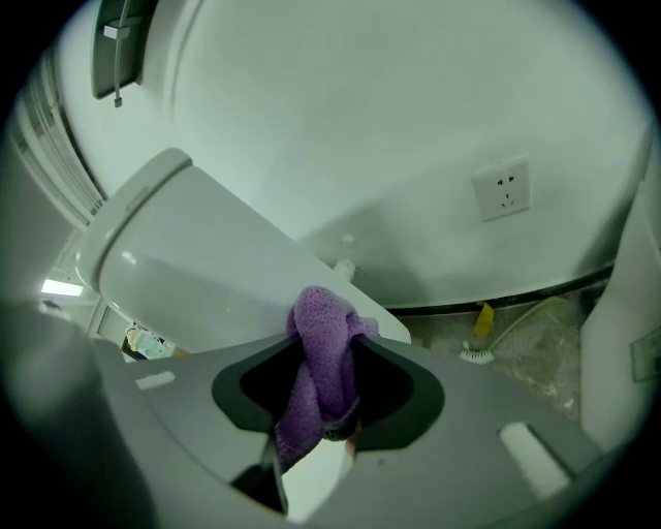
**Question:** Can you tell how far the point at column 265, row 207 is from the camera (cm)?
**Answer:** It's 31.6 centimeters away.

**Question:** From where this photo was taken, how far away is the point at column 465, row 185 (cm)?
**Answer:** About 16.1 centimeters.

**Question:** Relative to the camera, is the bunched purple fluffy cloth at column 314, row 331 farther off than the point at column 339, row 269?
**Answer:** No

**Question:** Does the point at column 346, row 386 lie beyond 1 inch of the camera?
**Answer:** Yes

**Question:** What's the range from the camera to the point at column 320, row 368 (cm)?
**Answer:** Estimated at 8.0 centimeters.

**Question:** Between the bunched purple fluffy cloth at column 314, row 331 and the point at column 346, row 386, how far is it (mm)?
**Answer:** They're about 43 millimeters apart.

